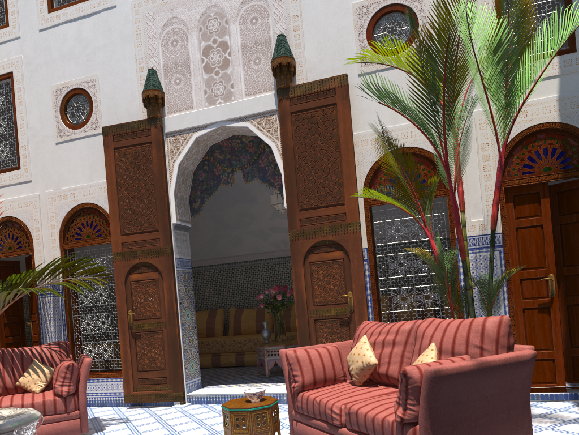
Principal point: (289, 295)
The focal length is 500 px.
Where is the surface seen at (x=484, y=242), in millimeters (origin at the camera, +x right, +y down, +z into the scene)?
(1401, -381, 3551)

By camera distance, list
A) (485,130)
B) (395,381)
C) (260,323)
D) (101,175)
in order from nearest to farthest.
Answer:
1. (395,381)
2. (485,130)
3. (101,175)
4. (260,323)

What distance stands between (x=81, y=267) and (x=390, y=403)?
2.59m

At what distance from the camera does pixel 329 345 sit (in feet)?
10.4

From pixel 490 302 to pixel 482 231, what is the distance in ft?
3.01

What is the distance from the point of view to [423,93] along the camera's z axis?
260 centimetres

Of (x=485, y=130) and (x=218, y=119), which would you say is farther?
(x=218, y=119)

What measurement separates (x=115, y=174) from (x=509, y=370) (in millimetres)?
3681

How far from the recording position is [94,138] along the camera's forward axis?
4.61 metres

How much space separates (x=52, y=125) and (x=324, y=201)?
2.85 metres

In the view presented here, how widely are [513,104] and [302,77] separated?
1.81m

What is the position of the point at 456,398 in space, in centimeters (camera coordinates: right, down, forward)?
(66, 40, 195)

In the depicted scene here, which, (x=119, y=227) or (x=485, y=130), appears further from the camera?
(x=119, y=227)

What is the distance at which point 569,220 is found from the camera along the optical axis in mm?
3478

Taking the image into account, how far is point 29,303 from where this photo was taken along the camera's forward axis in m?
5.08

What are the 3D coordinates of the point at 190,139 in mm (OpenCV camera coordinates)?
(-858, -1349, 4281)

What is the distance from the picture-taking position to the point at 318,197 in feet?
12.7

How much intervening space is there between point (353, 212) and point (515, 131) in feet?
4.10

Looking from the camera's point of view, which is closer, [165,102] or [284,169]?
[284,169]

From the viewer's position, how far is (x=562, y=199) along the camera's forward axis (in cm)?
351

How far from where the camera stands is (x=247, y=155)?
4.41 meters

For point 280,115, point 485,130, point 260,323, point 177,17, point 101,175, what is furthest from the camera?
point 260,323

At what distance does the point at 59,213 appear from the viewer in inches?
187
